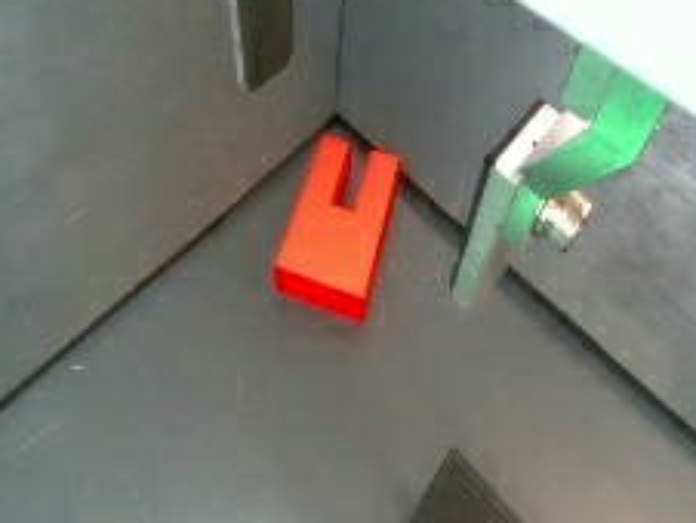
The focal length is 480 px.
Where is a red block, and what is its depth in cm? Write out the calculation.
Position in the image: (327, 256)
Edges: (294, 212), (382, 240)
Apparent size = √((382 − 294)² + (240 − 212)²) = 92 px
Physical size ≈ 6.3 cm
Distance = focal length × physical size / apparent size = 480 × 6.3 / 92 = 32.9 cm
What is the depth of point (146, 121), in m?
0.328
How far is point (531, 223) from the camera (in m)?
0.108
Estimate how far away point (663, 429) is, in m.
0.292
